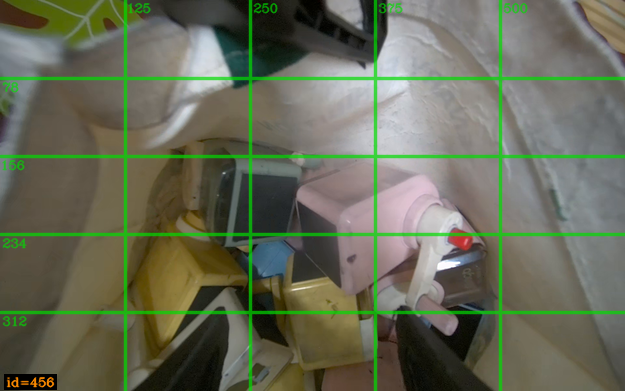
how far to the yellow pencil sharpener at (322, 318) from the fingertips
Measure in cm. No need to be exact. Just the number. 7
